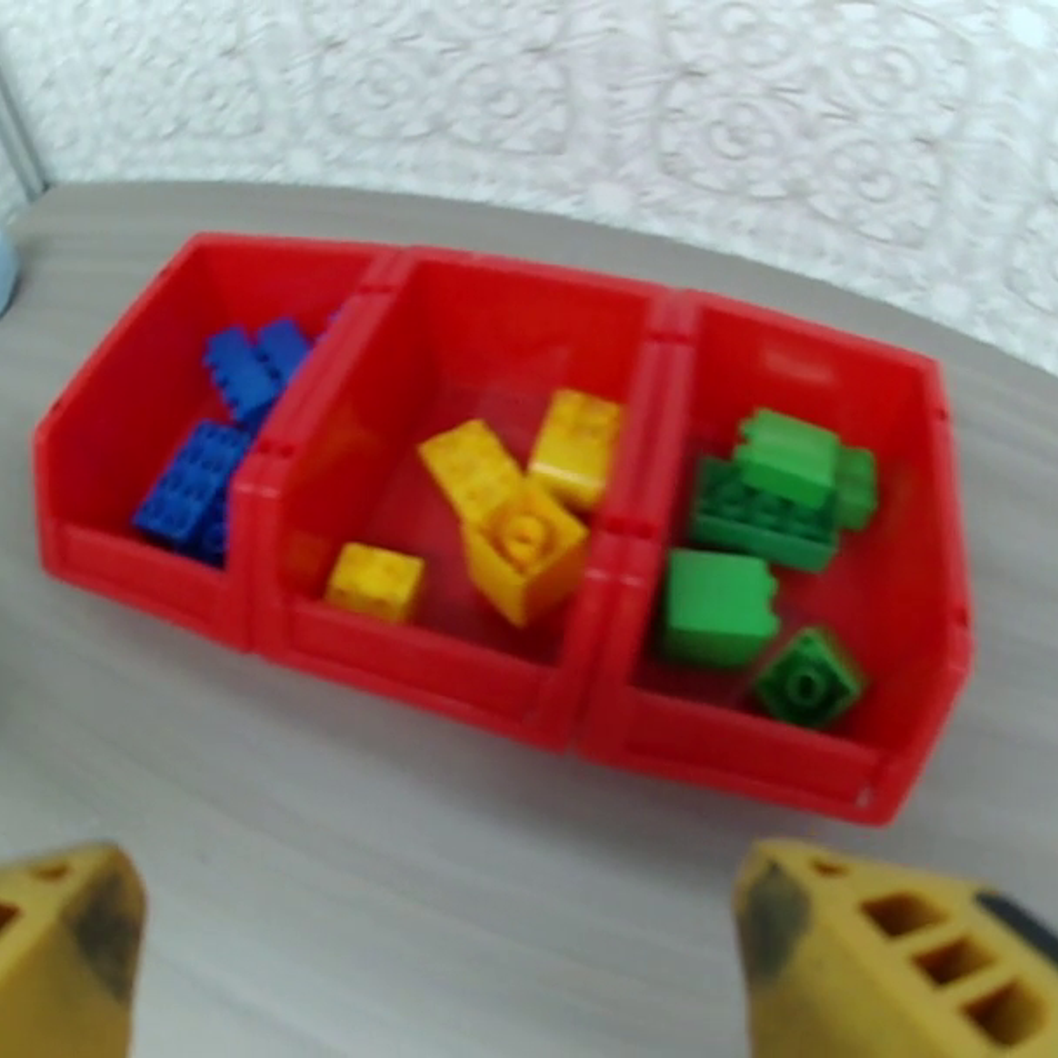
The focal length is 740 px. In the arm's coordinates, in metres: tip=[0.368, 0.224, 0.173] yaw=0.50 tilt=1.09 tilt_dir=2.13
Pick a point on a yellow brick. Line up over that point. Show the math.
Yellow brick: at (528, 559)
Spot straight below the gripper: (515, 941)
Gap right in the picture ≈ 0.011 m
Gap up in the picture ≈ 0.129 m
Picture right, in the arm's axes = (cos(yaw), sin(yaw)) = (cos(0.50), sin(0.50)) = (0.878, 0.479)
Picture up, in the arm's axes = (-sin(yaw), cos(yaw)) = (-0.479, 0.878)
Move = gap right · picture right + gap up · picture up = 0.011 · (0.878, 0.479) + 0.129 · (-0.479, 0.878) = (-0.052, 0.119) m
New position = tip + move = (0.368, 0.224) + (-0.052, 0.119) = (0.316, 0.343) m
Length of the move = √((-0.052)² + 0.119²) = 0.130 m
Lined up to begin with (within 0.02 m)? 0.130 ≥ 0.02, so no
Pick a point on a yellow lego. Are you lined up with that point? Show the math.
Yellow lego: at (376, 582)
Spot straight below the gripper: (515, 941)
Gap right in the picture ≈ -0.046 m
Gap up in the picture ≈ 0.132 m
Picture right, in the arm's axes = (cos(yaw), sin(yaw)) = (cos(0.50), sin(0.50)) = (0.878, 0.479)
Picture up, in the arm's axes = (-sin(yaw), cos(yaw)) = (-0.479, 0.878)
Move = gap right · picture right + gap up · picture up = -0.046 · (0.878, 0.479) + 0.132 · (-0.479, 0.878) = (-0.104, 0.094) m
New position = tip + move = (0.368, 0.224) + (-0.104, 0.094) = (0.264, 0.318) m
Length of the move = √((-0.104)² + 0.094²) = 0.140 m
Lined up (within 0.02 m)? 0.140 ≥ 0.02, so no
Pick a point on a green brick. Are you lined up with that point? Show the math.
Green brick: at (721, 622)
Spot straight below the gripper: (515, 941)
Gap right in the picture ≈ 0.079 m
Gap up in the picture ≈ 0.101 m
Picture right, in the arm's axes = (cos(yaw), sin(yaw)) = (cos(0.50), sin(0.50)) = (0.878, 0.479)
Picture up, in the arm's axes = (-sin(yaw), cos(yaw)) = (-0.479, 0.878)
Move = gap right · picture right + gap up · picture up = 0.079 · (0.878, 0.479) + 0.101 · (-0.479, 0.878) = (0.021, 0.127) m
New position = tip + move = (0.368, 0.224) + (0.021, 0.127) = (0.389, 0.351) m
Length of the move = √(0.021² + 0.127²) = 0.129 m
Lined up (within 0.02 m)? 0.129 ≥ 0.02, so no
